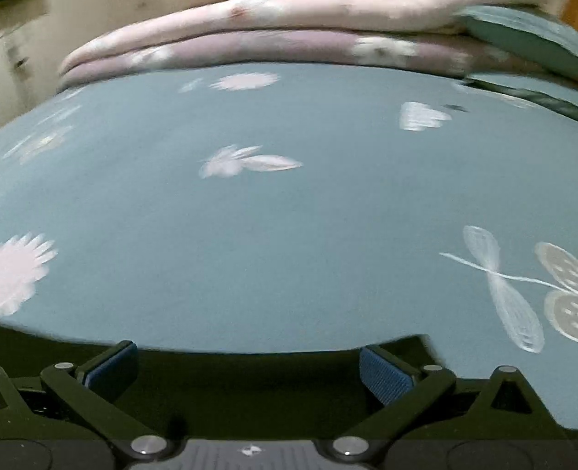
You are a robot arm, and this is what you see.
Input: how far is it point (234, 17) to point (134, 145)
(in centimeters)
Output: Estimated: 63.0 cm.
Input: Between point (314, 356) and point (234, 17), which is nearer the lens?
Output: Point (314, 356), by the look of it.
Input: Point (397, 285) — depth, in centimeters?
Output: It's roughly 22.8 cm from the lens.
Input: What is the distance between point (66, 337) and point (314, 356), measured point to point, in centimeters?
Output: 18.1 cm
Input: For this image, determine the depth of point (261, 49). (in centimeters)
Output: Approximately 84.6 cm.
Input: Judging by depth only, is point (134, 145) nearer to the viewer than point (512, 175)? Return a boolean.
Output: False
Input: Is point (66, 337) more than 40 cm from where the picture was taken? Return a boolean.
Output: False
